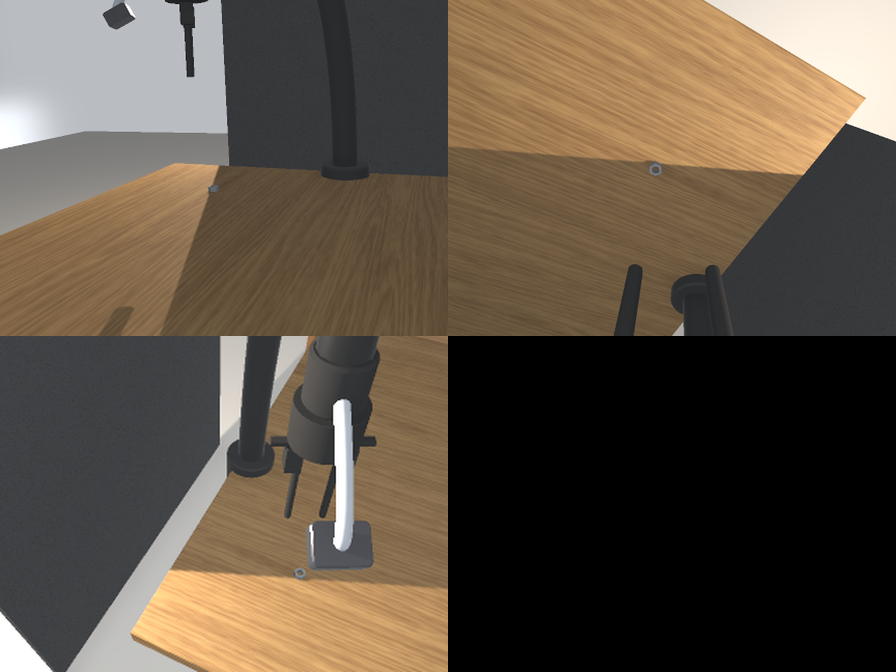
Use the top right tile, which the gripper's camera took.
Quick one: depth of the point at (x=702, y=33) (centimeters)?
24.8 centimeters or so.
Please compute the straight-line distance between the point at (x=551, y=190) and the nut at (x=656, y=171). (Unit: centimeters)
Just about 15.6 centimeters.
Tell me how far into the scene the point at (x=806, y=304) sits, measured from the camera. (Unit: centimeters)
I'd estimate 58.1 centimeters.
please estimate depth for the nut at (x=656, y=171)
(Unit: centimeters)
It's roughly 31.4 centimeters from the lens.
